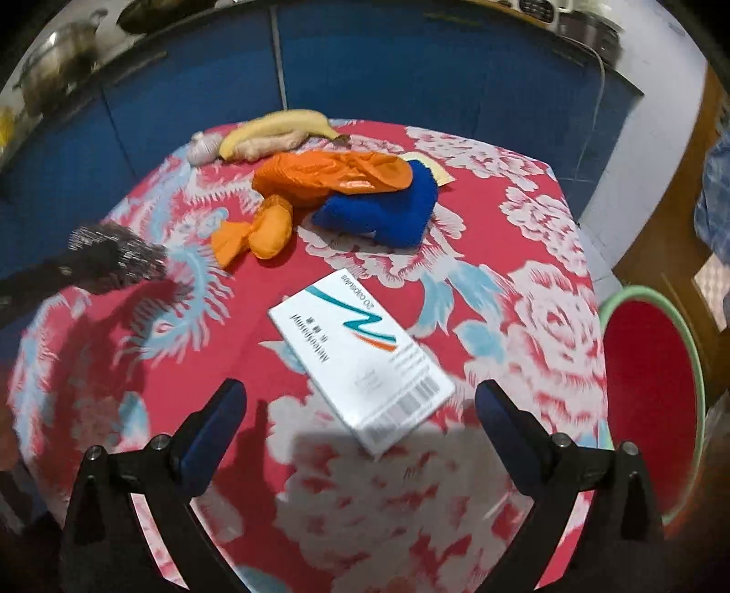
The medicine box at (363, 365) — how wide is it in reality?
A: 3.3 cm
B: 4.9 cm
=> B: 4.9 cm
